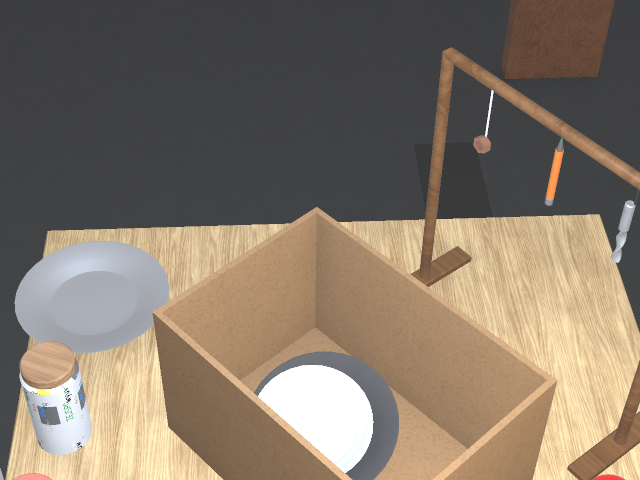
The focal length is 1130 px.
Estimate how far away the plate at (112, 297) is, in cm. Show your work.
Real span: about 21.2 cm
Endpoints: (16, 297), (168, 297)
Apparent span = 168 - 16 = 152 px
Depth = focal length * real span / apparent span = 1130 * 21.2 / 152 = 157.6 cm
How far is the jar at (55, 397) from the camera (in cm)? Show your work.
Real span: about 6.6 cm
Endpoints: (27, 404), (83, 392)
Apparent span = sqrt((83 - 27)^2 + (404 - 392)^2) = 57 px
Depth = focal length * real span / apparent span = 1130 * 6.6 / 57 = 130.8 cm
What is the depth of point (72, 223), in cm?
304.3
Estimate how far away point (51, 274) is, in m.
1.62
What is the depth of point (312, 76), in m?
3.53
